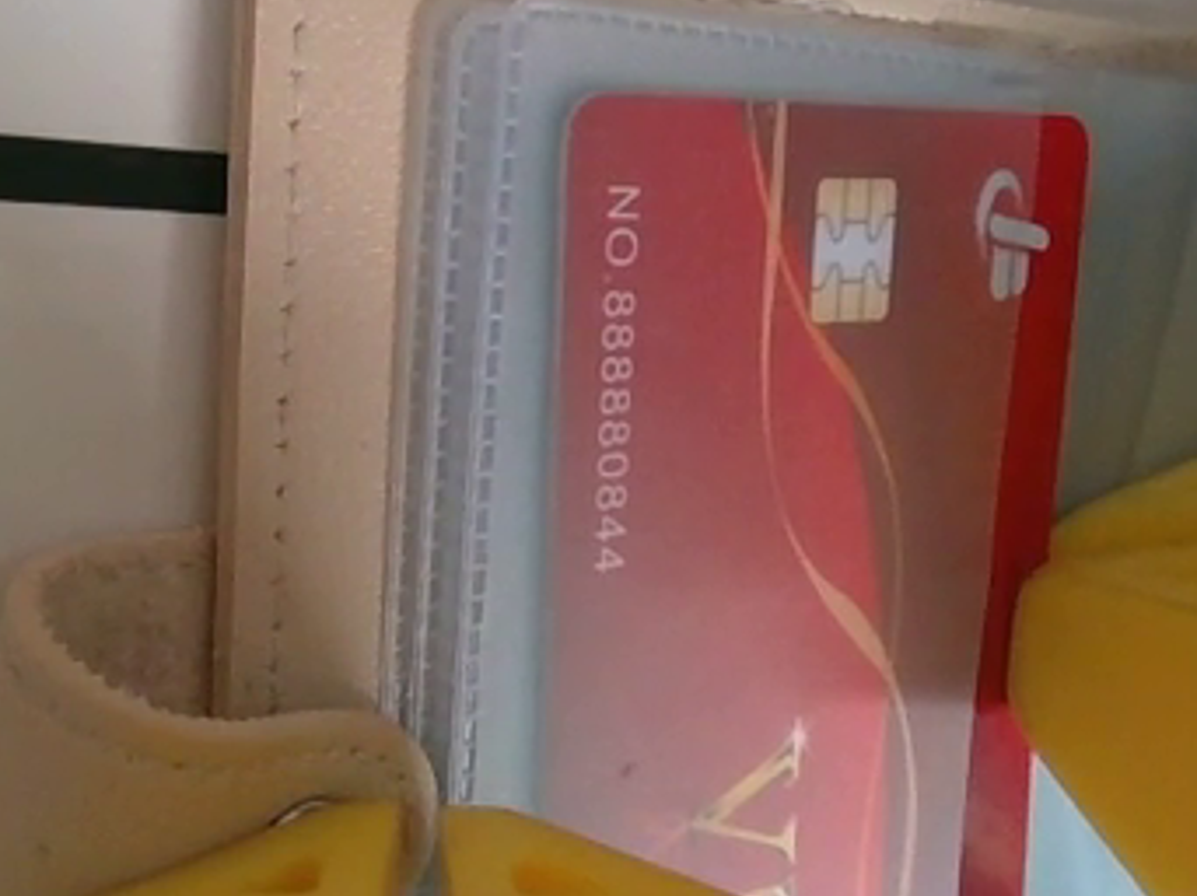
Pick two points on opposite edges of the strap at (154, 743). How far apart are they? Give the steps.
Actual span: about 2.0 cm
Edges: (115, 537), (178, 864)
Span in the image = sqrt((178 - 115)^2 + (864 - 537)^2) = 333 px
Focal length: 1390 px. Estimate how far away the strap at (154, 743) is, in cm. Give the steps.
Distance = focal length * actual span / span in the image = 1390 * 2.0 / 333 = 8.3 cm
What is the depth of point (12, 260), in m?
0.084
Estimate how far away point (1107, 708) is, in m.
0.107
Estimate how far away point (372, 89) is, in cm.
9.1
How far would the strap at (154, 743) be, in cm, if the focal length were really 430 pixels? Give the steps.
Distance = focal length * actual span / span in the image = 430 * 2.0 / 333 = 2.6 cm
